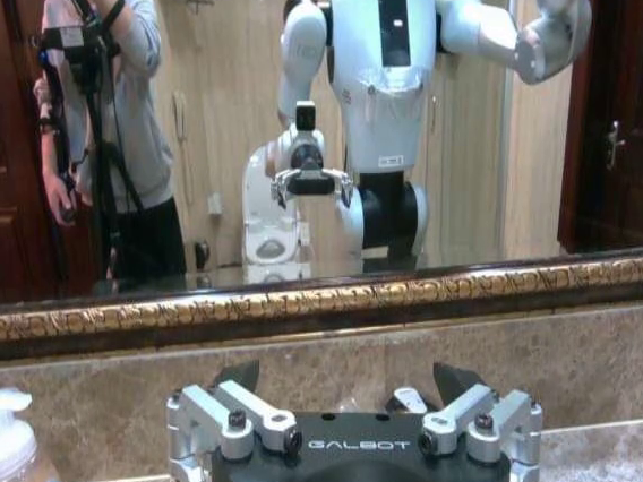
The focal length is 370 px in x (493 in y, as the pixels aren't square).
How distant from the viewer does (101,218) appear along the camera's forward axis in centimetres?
83.5

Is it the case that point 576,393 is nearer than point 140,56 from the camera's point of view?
Yes

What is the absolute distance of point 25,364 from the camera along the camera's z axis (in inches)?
12.78

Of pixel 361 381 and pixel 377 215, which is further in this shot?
pixel 377 215

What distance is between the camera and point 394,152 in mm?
512

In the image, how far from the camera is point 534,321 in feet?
1.174

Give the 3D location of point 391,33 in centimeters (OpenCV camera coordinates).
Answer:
(9.4, -21.3, 50.0)

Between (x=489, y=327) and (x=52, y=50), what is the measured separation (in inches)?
35.54

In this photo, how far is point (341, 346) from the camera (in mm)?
346

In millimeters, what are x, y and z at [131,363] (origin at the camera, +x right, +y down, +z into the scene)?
(-172, 83, 331)

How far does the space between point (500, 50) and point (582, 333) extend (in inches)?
11.73

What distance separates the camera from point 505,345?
1.186 feet

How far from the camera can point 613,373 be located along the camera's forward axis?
14.83 inches

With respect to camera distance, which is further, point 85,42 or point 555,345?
point 85,42

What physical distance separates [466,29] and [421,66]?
8.9cm

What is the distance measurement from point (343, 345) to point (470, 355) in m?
0.130

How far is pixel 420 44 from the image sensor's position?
51.0 centimetres

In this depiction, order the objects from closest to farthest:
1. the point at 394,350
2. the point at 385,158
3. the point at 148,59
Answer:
the point at 394,350, the point at 385,158, the point at 148,59

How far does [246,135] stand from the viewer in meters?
1.714

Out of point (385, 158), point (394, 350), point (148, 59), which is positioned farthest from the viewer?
point (148, 59)

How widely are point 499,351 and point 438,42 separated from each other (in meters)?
0.382

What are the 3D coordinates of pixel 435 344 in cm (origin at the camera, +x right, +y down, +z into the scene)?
(11.1, 7.6, 35.6)

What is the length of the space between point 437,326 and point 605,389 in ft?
0.663
